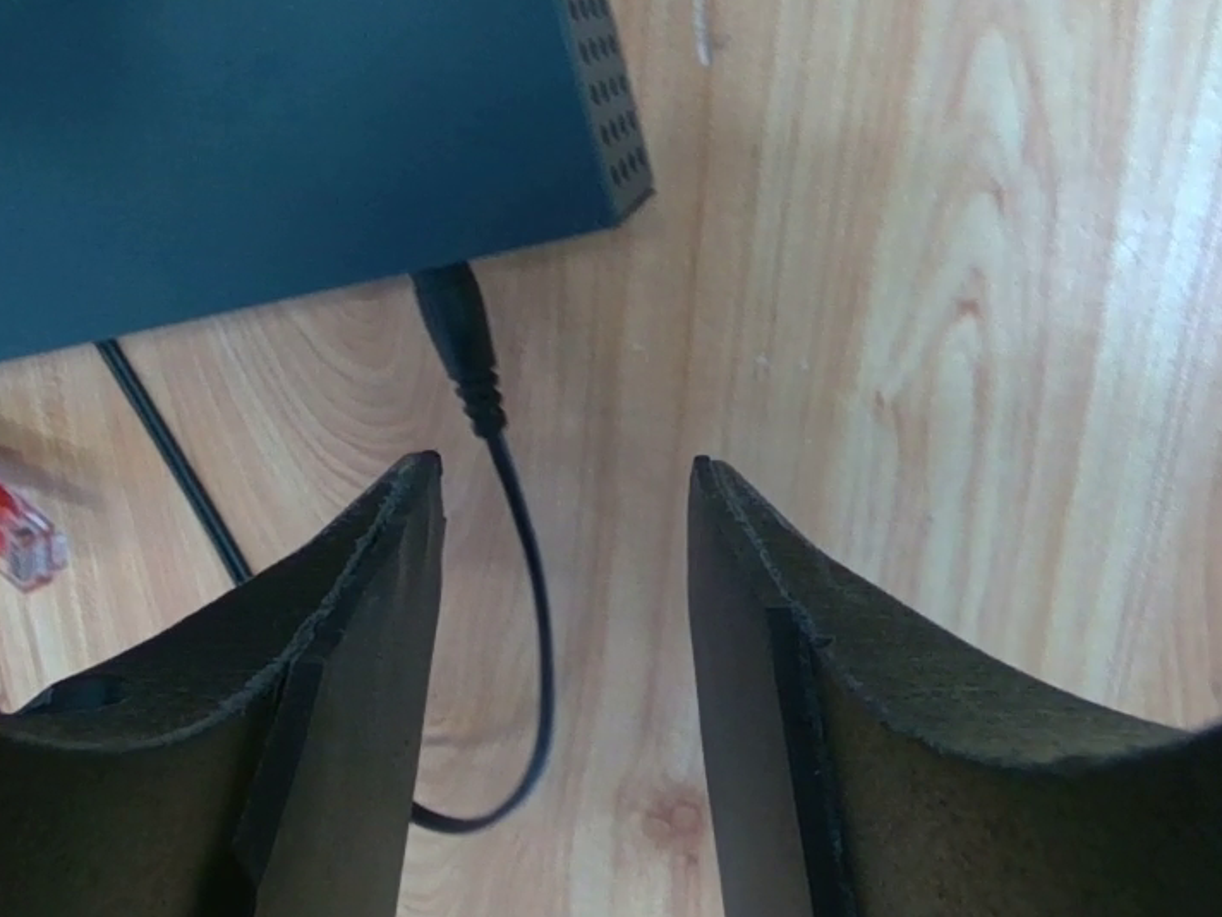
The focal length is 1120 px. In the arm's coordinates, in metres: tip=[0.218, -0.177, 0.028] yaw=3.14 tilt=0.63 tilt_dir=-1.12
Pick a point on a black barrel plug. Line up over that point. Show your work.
Black barrel plug: pixel (459, 325)
Going straight down, the gripper lands at: (609, 435)
Gap right in the picture ≈ -0.016 m
Gap up in the picture ≈ 0.020 m
Picture right, in the arm's axes = (cos(yaw), sin(yaw)) = (cos(3.14), sin(3.14)) = (-1.000, 0.002)
Picture up, in the arm's axes = (-sin(yaw), cos(yaw)) = (-0.002, -1.000)
Move = gap right × picture right + gap up × picture up = -0.016 × (-1.000, 0.002) + 0.020 × (-0.002, -1.000) = (0.016, -0.020) m
Goal = tip + move = (0.218, -0.177) + (0.016, -0.020) = (0.234, -0.197) m
Distance to move = √(0.016² + (-0.020)²) = 0.026 m
Lined up before moving (within 0.02 m)? 0.026 ≥ 0.02, so no
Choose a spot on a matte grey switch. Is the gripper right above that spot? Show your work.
Matte grey switch: pixel (127, 59)
Going straight down, the gripper lands at: (609, 435)
Gap right in the picture ≈ -0.056 m
Gap up in the picture ≈ 0.055 m
Picture right, in the arm's axes = (cos(yaw), sin(yaw)) = (cos(3.14), sin(3.14)) = (-1.000, 0.002)
Picture up, in the arm's axes = (-sin(yaw), cos(yaw)) = (-0.002, -1.000)
Move = gap right × picture right + gap up × picture up = -0.056 × (-1.000, 0.002) + 0.055 × (-0.002, -1.000) = (0.056, -0.055) m
Goal = tip + move = (0.218, -0.177) + (0.056, -0.055) = (0.274, -0.232) m
Distance to move = √(0.056² + (-0.055)²) = 0.078 m
Lined up (within 0.02 m)? 0.078 ≥ 0.02, so no
